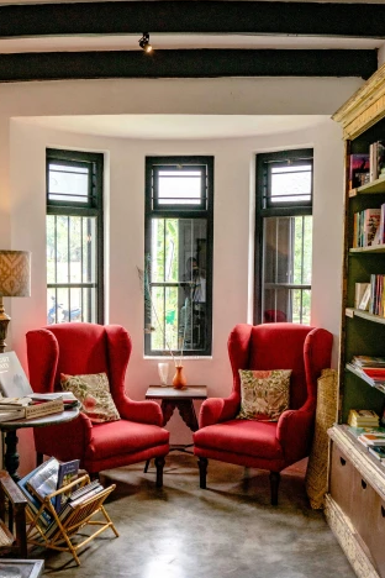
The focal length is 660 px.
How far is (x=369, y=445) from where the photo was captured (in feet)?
11.9

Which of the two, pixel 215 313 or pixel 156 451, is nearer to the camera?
pixel 156 451

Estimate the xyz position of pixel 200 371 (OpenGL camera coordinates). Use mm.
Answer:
(72, -743, -5936)

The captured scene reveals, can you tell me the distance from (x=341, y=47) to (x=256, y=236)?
1744 millimetres

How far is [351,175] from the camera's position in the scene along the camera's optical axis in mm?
4270

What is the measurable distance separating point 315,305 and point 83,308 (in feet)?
6.73

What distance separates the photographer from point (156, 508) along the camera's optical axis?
4.52 m

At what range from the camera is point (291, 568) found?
3.58m

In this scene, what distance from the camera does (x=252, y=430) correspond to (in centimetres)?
481

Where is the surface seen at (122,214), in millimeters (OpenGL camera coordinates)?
(-618, 651, -5940)

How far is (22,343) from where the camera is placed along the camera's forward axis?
205 inches

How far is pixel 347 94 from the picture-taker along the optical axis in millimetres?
4937

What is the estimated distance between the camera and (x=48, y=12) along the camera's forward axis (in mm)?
4036

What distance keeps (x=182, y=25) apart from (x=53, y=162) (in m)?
2.09

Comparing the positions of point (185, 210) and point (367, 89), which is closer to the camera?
point (367, 89)

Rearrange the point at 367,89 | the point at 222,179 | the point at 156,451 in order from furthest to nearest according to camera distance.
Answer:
1. the point at 222,179
2. the point at 156,451
3. the point at 367,89

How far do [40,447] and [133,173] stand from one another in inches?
102

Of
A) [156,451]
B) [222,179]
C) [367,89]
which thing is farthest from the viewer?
[222,179]

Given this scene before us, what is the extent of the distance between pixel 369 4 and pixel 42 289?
3.13 metres

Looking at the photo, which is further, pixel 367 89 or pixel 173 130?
pixel 173 130

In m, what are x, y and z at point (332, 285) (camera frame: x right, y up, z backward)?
(1.09, 0.02, -5.24)

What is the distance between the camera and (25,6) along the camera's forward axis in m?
4.06

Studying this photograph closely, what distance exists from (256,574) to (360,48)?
354cm
